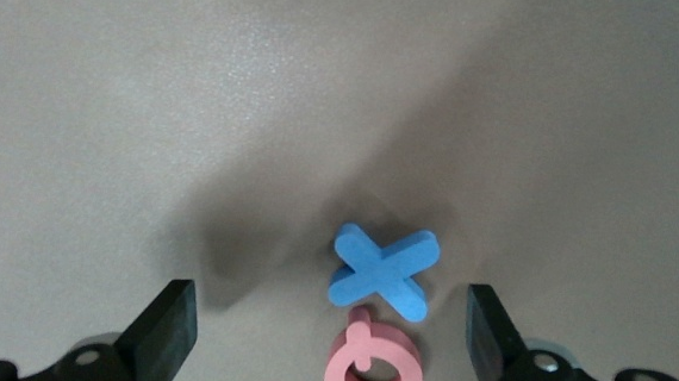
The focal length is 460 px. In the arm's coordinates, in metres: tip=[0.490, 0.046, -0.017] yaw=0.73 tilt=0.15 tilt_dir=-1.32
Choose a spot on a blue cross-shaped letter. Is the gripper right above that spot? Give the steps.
Blue cross-shaped letter: at (377, 269)
Where the gripper would land: (332, 305)
Error right in the image ≈ 0.016 m
Error up in the image ≈ 0.024 m
Image right, in the arm's axes = (cos(yaw), sin(yaw)) = (cos(0.73), sin(0.73)) = (0.745, 0.667)
Image up, in the arm's axes = (-sin(yaw), cos(yaw)) = (-0.667, 0.745)
Move = error right · image right + error up · image up = 0.016 · (0.745, 0.667) + 0.024 · (-0.667, 0.745) = (-0.004, 0.029) m
New position = tip + move = (0.490, 0.046) + (-0.004, 0.029) = (0.486, 0.075) m
Length of the move = √((-0.004)² + 0.029²) = 0.029 m
Lined up (within 0.02 m)? 0.029 ≥ 0.02, so no
